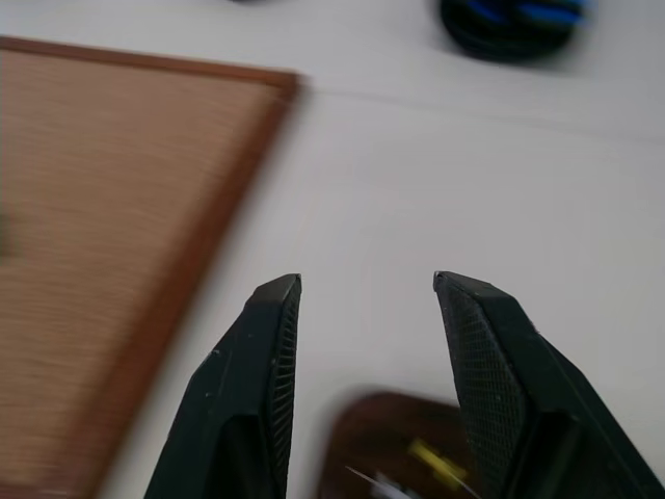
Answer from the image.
depth from camera for the spot at <108, 212>
Give it in centimeters. -> About 21.3 cm
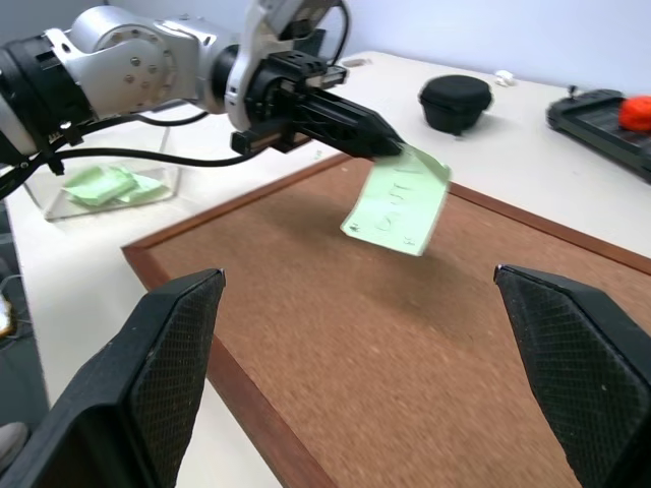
depth from camera for the spot at <552, 261>
Give it in centimeters. -> About 30.0 cm
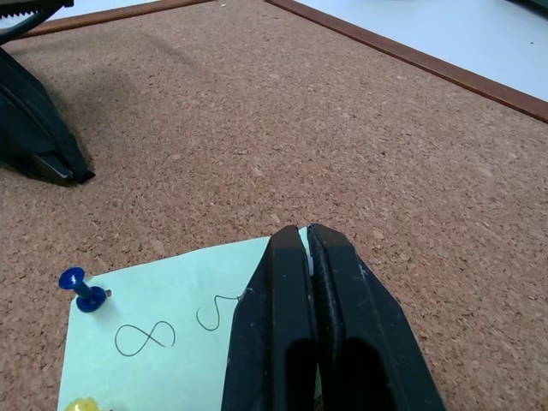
depth from camera for the spot at <176, 384>
Give it in centimeters. -> About 8.3 cm
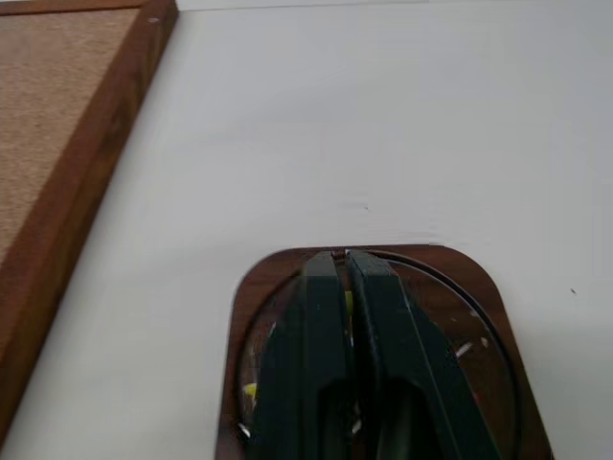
depth from camera for the spot at <70, 45>
Give it in centimeters. -> About 23.7 cm
